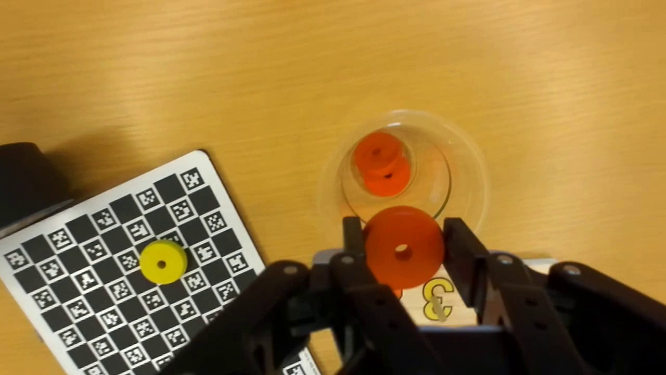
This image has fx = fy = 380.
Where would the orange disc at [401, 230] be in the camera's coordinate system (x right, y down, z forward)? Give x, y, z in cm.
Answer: (2.8, 1.8, 16.3)
